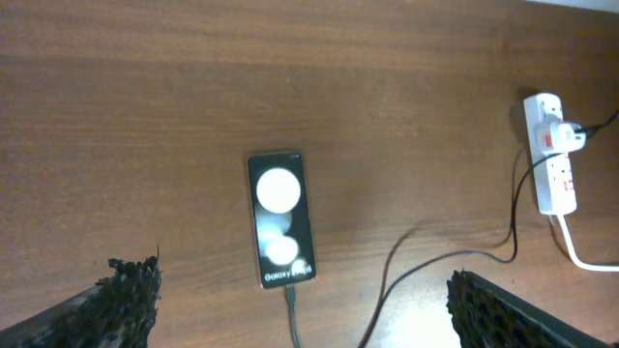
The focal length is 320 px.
The phone less wide than 10 cm? Yes or no? yes
please estimate depth for the phone
Report lengths in cm. Digits only. 39.3
Work out how long the phone is. Report lengths in cm. Digits only. 16.3
